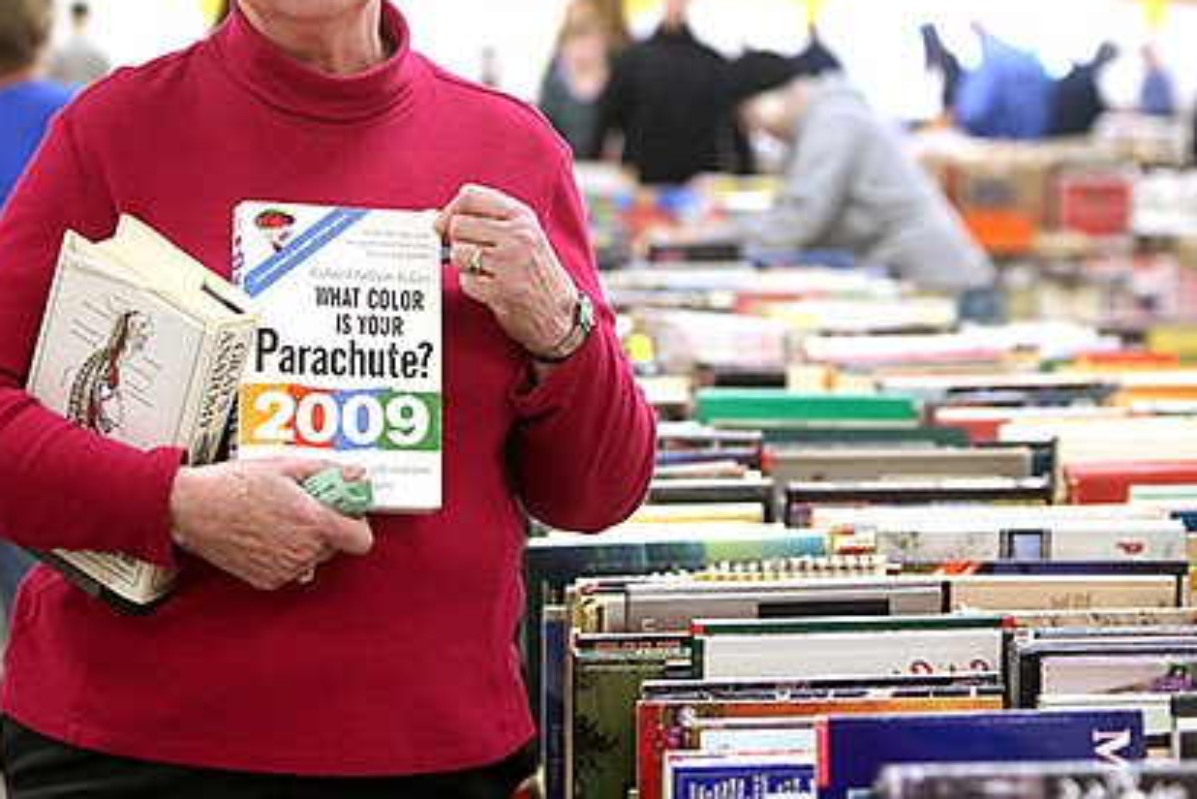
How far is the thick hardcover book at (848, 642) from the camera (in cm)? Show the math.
Edge pixels: (691, 650), (1004, 645)
True size: about 27.3 cm
Apparent size = sqrt((1004 - 691)^2 + (650 - 645)^2) = 313 px
Focal length: about 2610 px
Distance from the camera = focal length * true size / apparent size = 2610 * 27.3 / 313 = 227.6 cm
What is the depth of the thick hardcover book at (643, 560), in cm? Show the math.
Edge pixels: (531, 706), (819, 536)
True size: about 35.4 cm
Apparent size = sqrt((819 - 531)^2 + (706 - 536)^2) = 334 px
Distance from the camera = focal length * true size / apparent size = 2610 * 35.4 / 334 = 276.6 cm
